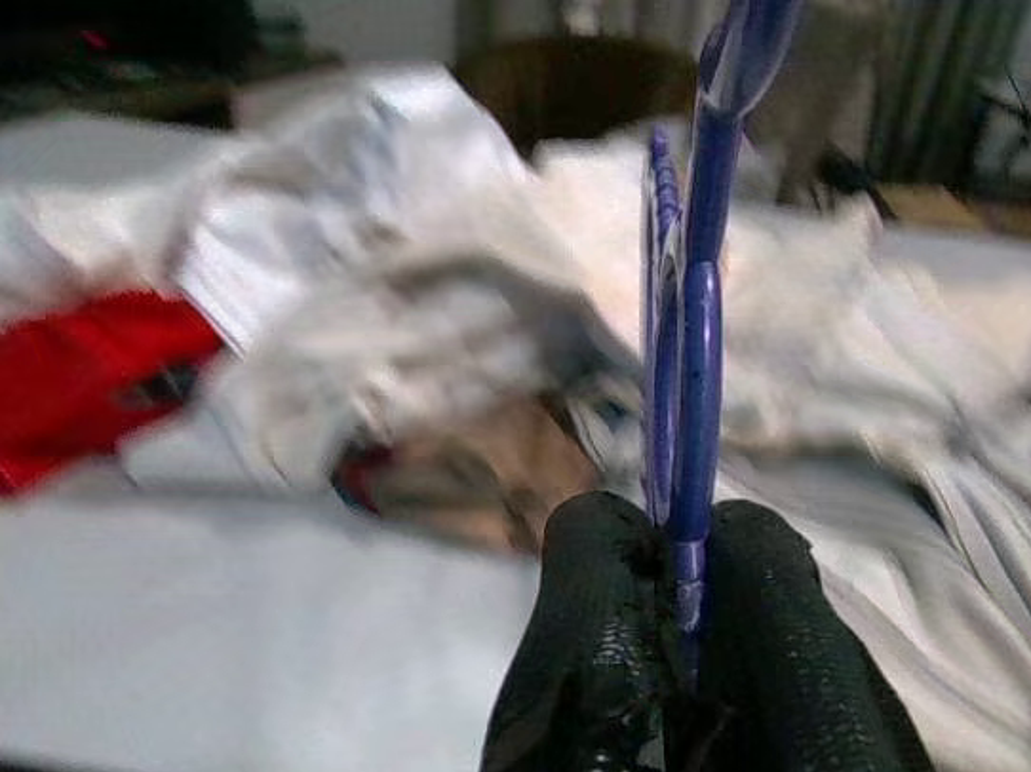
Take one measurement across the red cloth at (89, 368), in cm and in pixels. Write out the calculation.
Actual span: about 5.2 cm
Edges: (65, 312), (119, 438)
Span in the image = sqrt((119 - 65)^2 + (438 - 312)^2) = 137 px
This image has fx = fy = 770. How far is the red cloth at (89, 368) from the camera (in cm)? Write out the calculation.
Distance from the camera = focal length * actual span / span in the image = 770 * 5.2 / 137 = 29.2 cm
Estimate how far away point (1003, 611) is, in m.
0.267
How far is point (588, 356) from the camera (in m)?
0.354
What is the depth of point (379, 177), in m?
0.339
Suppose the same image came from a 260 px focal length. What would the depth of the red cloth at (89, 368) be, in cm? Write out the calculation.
Distance from the camera = focal length * actual span / span in the image = 260 * 5.2 / 137 = 9.9 cm
